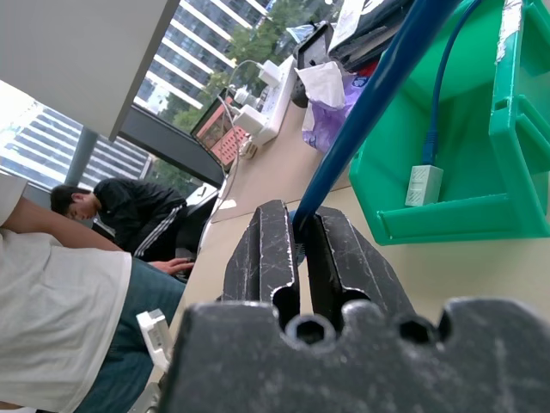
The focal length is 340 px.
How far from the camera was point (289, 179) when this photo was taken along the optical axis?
556 millimetres

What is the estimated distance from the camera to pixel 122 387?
0.766 meters

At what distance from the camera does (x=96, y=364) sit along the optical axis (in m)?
0.749

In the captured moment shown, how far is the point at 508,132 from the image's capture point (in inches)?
6.76

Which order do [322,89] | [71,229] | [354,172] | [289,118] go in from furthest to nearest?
[71,229] > [289,118] > [322,89] > [354,172]

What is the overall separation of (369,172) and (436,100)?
0.260 ft

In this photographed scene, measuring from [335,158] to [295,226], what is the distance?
0.024m

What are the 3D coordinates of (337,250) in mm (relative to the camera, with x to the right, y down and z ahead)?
(14, 10, 73)

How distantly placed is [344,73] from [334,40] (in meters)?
0.045

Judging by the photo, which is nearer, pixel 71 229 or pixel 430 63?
pixel 430 63

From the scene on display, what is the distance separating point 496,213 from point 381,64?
187mm

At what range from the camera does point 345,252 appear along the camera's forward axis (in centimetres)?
7.3

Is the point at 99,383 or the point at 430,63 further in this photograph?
the point at 99,383

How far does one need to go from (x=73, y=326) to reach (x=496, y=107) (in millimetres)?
844

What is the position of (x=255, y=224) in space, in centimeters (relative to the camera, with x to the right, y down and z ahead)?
(-0.4, 0.5, 8.2)

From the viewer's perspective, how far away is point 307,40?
2.034ft

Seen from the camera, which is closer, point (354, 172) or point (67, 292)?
point (354, 172)

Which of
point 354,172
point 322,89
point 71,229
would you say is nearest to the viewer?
point 354,172

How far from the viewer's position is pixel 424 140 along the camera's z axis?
291 millimetres

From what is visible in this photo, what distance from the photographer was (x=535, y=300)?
19.8 cm

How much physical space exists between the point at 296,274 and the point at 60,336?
844 mm

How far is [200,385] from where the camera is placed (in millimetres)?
43

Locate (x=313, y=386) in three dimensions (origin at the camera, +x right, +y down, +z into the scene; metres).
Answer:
(0.005, 0.023, 0.043)
